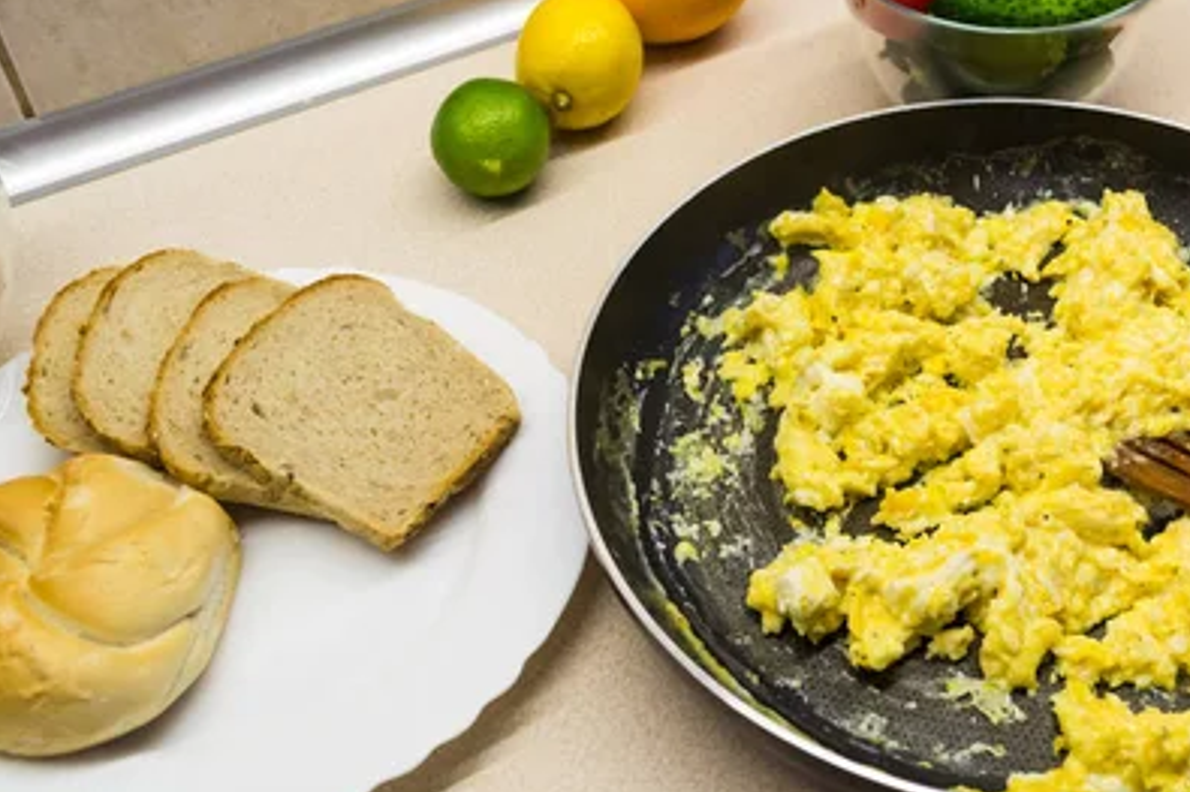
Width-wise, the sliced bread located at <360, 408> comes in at 0.098 metres.
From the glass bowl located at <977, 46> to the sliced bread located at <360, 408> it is 0.267 metres.
